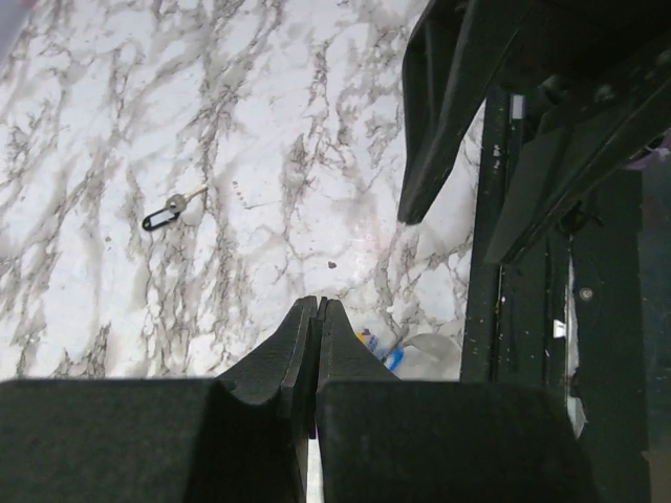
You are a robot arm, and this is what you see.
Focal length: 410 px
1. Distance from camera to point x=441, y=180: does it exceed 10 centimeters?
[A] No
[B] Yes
[B]
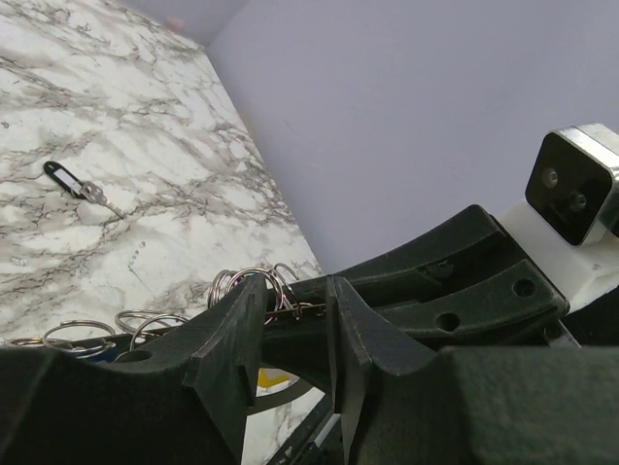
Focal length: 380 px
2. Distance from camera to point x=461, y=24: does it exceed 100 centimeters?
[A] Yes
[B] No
[B]
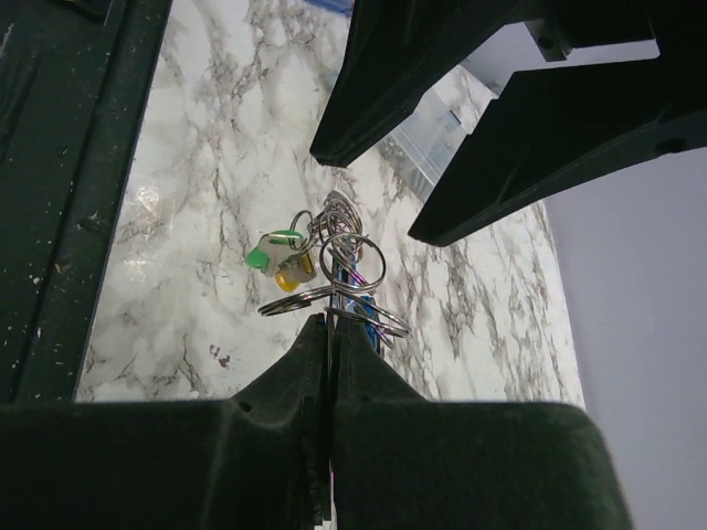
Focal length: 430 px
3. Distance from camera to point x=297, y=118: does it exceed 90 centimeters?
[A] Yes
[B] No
[B]
